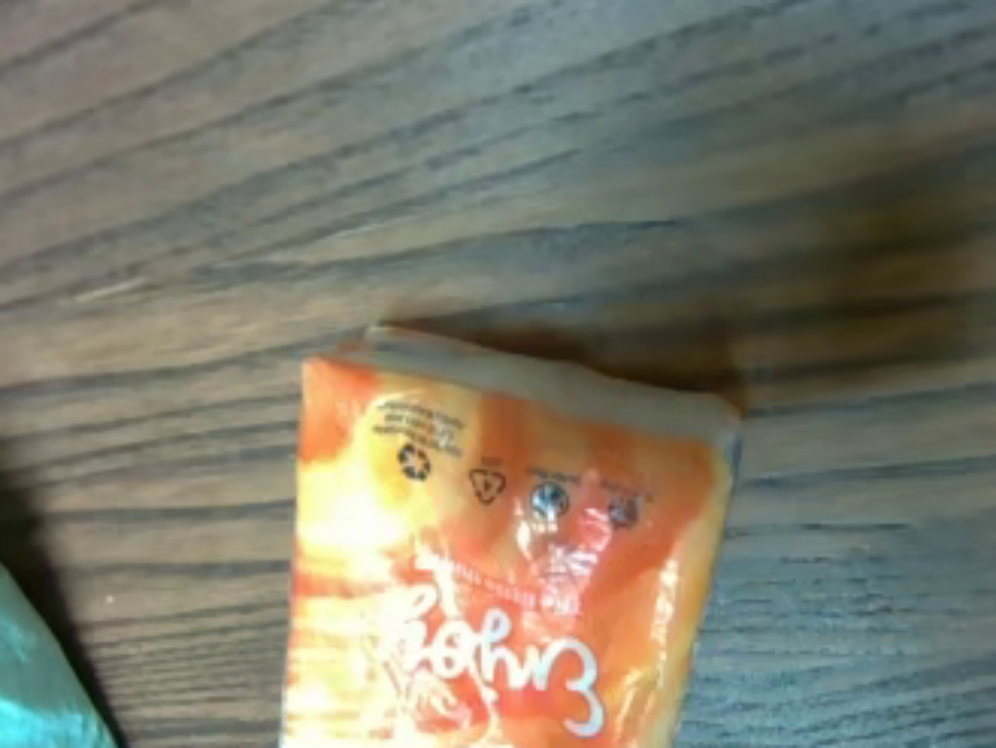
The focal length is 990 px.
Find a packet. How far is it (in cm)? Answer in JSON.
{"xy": [513, 479], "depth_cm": 11.2}
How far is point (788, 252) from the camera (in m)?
0.12
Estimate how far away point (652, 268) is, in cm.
12.6
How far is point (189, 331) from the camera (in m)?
0.14
